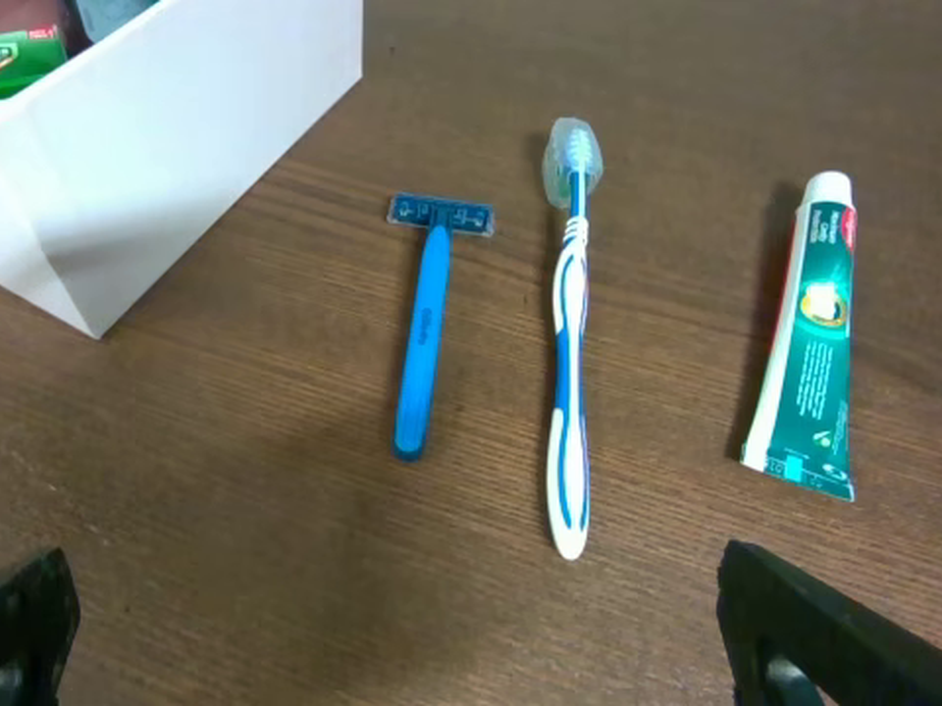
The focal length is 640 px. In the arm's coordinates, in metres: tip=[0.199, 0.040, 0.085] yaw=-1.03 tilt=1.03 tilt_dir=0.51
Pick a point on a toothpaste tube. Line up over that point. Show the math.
Toothpaste tube: at (799, 434)
Spot straight below the gripper: (365, 674)
Error right in the image ≈ 0.142 m
Error up in the image ≈ 0.071 m
Image right, in the arm's axes = (cos(yaw), sin(yaw)) = (cos(-1.03), sin(-1.03)) = (0.515, -0.857)
Image up, in the arm's axes = (-sin(yaw), cos(yaw)) = (0.857, 0.515)
Move = error right · image right + error up · image up = 0.142 · (0.515, -0.857) + 0.071 · (0.857, 0.515) = (0.134, -0.085) m
New position = tip + move = (0.199, 0.040) + (0.134, -0.085) = (0.333, -0.045) m
Length of the move = √(0.134² + (-0.085)²) = 0.159 m
Lined up before the move (within 0.02 m)? 0.159 ≥ 0.02, so no
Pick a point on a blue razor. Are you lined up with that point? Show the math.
Blue razor: at (446, 216)
Spot straight below the gripper: (365, 674)
Error right in the image ≈ 0.030 m
Error up in the image ≈ 0.168 m
Image right, in the arm's axes = (cos(yaw), sin(yaw)) = (cos(-1.03), sin(-1.03)) = (0.515, -0.857)
Image up, in the arm's axes = (-sin(yaw), cos(yaw)) = (0.857, 0.515)
Move = error right · image right + error up · image up = 0.030 · (0.515, -0.857) + 0.168 · (0.857, 0.515) = (0.159, 0.061) m
New position = tip + move = (0.199, 0.040) + (0.159, 0.061) = (0.358, 0.101) m
Length of the move = √(0.159² + 0.061²) = 0.170 m
Lined up (within 0.02 m)? 0.170 ≥ 0.02, so no
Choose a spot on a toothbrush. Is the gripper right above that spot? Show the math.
Toothbrush: at (572, 157)
Spot straight below the gripper: (365, 674)
Error right in the image ≈ 0.081 m
Error up in the image ≈ 0.191 m
Image right, in the arm's axes = (cos(yaw), sin(yaw)) = (cos(-1.03), sin(-1.03)) = (0.515, -0.857)
Image up, in the arm's axes = (-sin(yaw), cos(yaw)) = (0.857, 0.515)
Move = error right · image right + error up · image up = 0.081 · (0.515, -0.857) + 0.191 · (0.857, 0.515) = (0.205, 0.029) m
New position = tip + move = (0.199, 0.040) + (0.205, 0.029) = (0.404, 0.069) m
Length of the move = √(0.205² + 0.029²) = 0.207 m
Lined up (within 0.02 m)? 0.207 ≥ 0.02, so no
